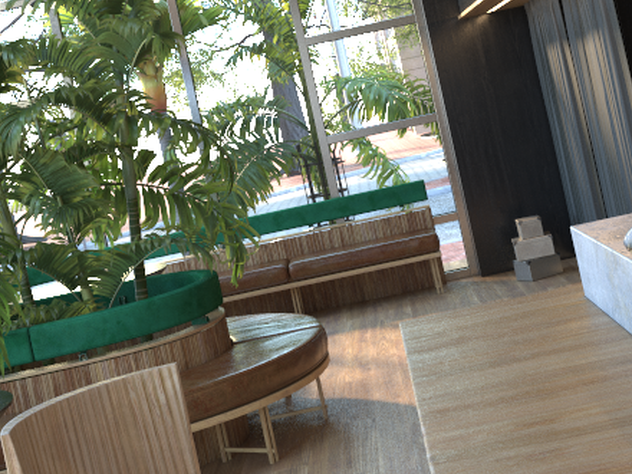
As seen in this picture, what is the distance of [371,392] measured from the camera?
7057 mm

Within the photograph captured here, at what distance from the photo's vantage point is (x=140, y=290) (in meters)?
6.95

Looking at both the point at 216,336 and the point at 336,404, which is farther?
the point at 336,404

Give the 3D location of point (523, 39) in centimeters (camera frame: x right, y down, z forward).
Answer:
(164, -155, 996)

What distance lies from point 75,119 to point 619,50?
9.51 ft

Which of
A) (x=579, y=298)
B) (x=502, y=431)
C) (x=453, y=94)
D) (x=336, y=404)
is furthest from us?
(x=453, y=94)

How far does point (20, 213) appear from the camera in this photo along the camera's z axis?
34.3 ft

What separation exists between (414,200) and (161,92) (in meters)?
2.23

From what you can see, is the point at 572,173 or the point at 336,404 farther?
the point at 572,173

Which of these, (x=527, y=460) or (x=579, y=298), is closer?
(x=527, y=460)

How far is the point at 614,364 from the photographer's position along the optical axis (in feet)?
6.95

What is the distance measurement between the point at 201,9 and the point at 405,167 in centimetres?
210

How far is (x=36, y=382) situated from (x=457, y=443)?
14.9 feet

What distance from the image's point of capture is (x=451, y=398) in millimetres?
2127

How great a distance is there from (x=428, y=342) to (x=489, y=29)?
25.1 ft

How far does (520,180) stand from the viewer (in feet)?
33.1

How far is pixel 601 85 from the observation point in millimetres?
7348

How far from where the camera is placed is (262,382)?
5959mm

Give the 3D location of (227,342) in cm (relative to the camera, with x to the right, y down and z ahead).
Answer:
(-45, 53, 666)

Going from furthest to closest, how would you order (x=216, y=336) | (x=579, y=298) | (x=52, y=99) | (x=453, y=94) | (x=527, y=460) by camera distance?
(x=453, y=94) → (x=216, y=336) → (x=52, y=99) → (x=579, y=298) → (x=527, y=460)

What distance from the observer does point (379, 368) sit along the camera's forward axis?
763cm

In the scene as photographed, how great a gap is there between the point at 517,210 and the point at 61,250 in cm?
460

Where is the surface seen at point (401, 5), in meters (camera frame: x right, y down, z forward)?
(0.69, -1.87, 10.19)
